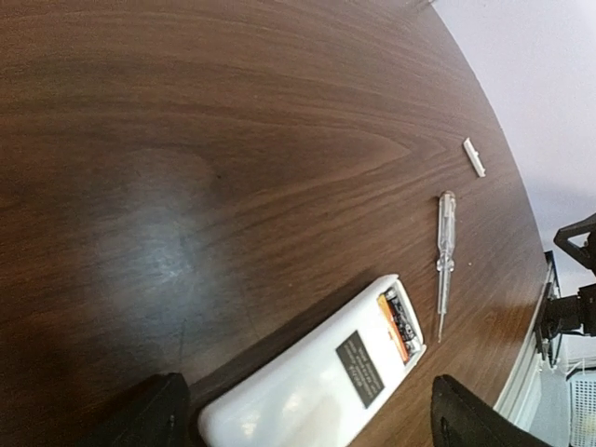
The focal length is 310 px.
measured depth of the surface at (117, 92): 0.115 m.
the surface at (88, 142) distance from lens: 0.104 m.
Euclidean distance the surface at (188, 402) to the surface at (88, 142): 0.109 m.
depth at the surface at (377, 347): 0.146 m.
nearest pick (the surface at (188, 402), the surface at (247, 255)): The surface at (188, 402).
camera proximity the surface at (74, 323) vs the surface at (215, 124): The surface at (74, 323).
